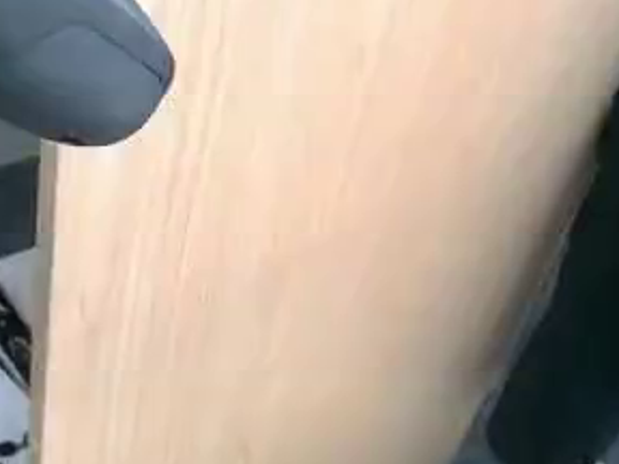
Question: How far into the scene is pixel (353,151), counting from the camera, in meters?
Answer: 0.543 meters or so.

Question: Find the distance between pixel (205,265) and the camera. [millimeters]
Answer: Roughly 496 millimeters.

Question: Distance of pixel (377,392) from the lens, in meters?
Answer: It's about 0.764 meters away.

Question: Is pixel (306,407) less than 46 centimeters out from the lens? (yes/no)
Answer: No

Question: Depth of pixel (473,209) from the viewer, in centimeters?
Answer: Maybe 70.3 centimeters.

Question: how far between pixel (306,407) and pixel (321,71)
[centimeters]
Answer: 29.1 centimeters or so.

